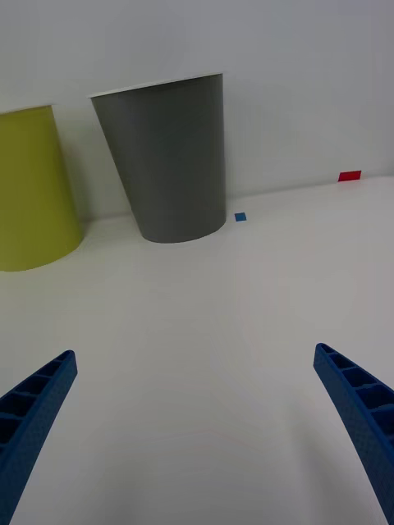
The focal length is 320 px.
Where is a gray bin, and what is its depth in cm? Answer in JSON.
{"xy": [168, 157], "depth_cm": 45.2}
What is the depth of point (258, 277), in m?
0.401
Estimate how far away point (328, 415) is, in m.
0.232
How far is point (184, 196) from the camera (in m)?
0.487
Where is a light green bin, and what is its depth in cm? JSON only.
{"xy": [32, 197], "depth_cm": 47.9}
